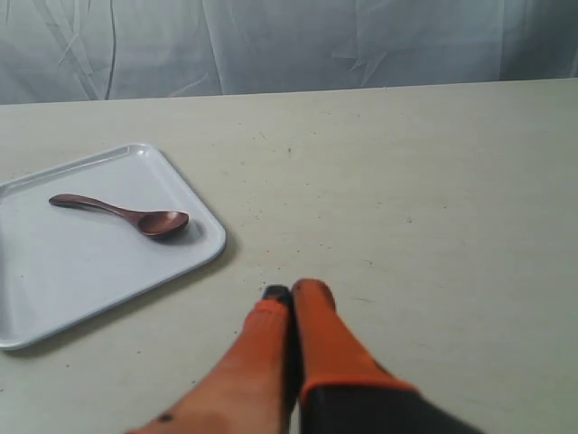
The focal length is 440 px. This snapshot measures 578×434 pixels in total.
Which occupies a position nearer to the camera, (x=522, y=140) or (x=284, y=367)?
(x=284, y=367)

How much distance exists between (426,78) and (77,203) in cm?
57.1

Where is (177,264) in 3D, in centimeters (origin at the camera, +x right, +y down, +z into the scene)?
(-9.5, 5.7, 38.5)

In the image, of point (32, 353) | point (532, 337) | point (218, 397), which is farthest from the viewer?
point (32, 353)

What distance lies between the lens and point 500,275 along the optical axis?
34.4 centimetres

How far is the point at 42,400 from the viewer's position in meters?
0.29

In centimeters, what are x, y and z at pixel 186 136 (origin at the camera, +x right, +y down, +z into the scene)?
(-13.2, -8.0, 58.2)

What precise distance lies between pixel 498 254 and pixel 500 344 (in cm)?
8.7

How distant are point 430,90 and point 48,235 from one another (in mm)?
508

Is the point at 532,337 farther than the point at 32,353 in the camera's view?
No

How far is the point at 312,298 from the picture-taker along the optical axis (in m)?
0.11

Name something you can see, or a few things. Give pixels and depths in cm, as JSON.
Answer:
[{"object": "tray", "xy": [54, 281], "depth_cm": 38.3}]

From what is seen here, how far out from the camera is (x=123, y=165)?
53.1 cm

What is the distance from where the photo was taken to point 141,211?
454mm

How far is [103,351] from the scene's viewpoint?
1.056 feet

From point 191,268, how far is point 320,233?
0.382 ft

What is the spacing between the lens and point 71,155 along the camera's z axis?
0.57 metres

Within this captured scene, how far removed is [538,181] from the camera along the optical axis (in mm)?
435
